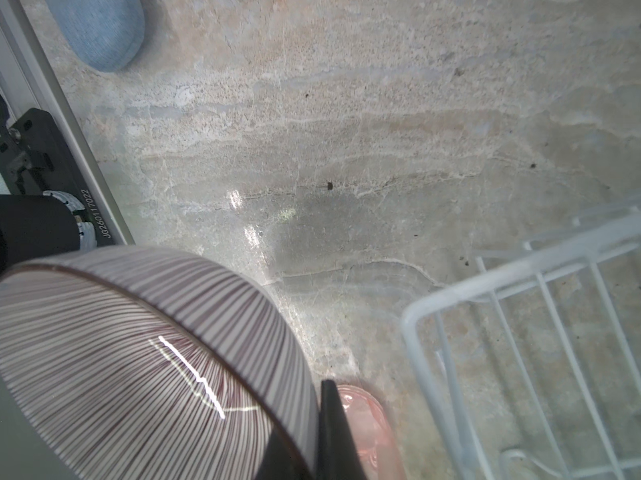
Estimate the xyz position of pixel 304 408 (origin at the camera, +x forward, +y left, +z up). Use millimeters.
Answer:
(68, 4, -40)

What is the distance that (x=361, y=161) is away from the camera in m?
0.19

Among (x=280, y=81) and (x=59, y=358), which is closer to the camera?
(x=59, y=358)

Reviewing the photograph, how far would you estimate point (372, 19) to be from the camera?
17.6cm

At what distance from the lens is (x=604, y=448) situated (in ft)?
0.61

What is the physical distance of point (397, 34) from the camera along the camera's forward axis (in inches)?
6.87

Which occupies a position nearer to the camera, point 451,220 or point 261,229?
point 451,220

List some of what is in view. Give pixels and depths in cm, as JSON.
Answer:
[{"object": "pink-striped bowl", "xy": [143, 353], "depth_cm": 11.3}, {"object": "pink tumbler", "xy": [364, 424], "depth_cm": 21.2}]

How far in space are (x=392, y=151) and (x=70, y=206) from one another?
25.6 centimetres

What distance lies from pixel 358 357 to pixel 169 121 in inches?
8.93

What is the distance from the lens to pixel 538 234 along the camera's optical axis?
0.579 feet

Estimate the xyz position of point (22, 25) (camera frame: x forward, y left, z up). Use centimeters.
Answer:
(22.0, 25.7, 17.5)

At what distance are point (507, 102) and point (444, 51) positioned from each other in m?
0.05

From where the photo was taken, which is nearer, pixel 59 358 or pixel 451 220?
pixel 59 358

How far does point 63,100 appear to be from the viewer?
0.730 feet

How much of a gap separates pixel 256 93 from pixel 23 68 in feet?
0.72

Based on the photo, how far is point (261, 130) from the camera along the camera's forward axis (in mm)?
197

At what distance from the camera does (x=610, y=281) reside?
0.17 m
